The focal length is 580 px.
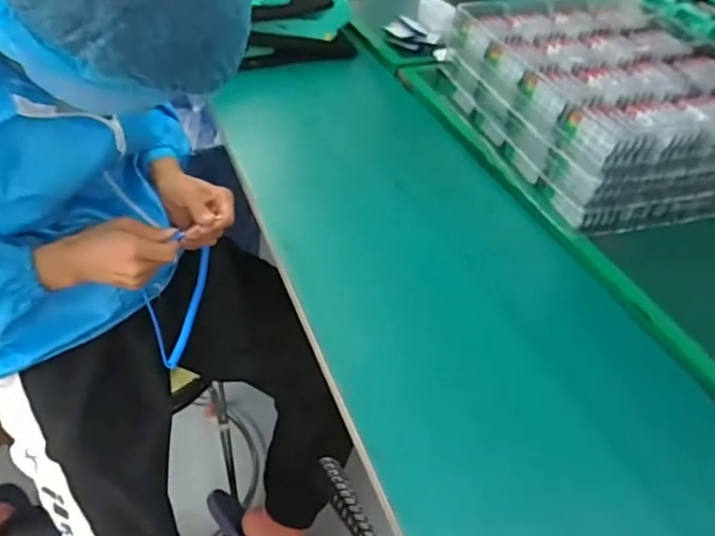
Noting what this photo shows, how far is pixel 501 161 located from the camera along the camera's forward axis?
0.68 metres

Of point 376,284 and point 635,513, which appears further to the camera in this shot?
point 376,284

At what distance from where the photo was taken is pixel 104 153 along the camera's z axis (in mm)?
587

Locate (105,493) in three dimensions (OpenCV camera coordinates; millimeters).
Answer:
(-286, 255, 626)

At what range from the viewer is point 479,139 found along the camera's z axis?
0.71 meters

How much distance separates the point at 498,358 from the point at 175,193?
0.41m

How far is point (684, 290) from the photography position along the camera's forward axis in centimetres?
80.9

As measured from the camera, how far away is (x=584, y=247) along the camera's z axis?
0.58 m

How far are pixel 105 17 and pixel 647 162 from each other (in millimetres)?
467

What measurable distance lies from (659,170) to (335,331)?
352 millimetres

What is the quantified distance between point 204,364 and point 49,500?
250 millimetres

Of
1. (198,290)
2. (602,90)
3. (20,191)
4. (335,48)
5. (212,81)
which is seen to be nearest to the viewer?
(212,81)

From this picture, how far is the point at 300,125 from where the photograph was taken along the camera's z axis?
2.433 feet

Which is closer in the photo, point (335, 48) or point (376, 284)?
point (376, 284)

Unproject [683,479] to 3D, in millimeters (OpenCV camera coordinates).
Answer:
(234, 153, 428)

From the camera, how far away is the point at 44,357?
0.66m

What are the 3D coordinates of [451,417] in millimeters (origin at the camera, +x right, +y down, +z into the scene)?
(87, 142, 548)

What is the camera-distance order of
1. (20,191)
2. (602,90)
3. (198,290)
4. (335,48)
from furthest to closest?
1. (335,48)
2. (198,290)
3. (602,90)
4. (20,191)

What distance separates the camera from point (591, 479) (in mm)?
445

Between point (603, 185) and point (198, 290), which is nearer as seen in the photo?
point (603, 185)

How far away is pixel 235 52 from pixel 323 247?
275 mm

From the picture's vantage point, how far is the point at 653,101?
1.938 feet

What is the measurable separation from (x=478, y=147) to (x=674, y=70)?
0.21 meters
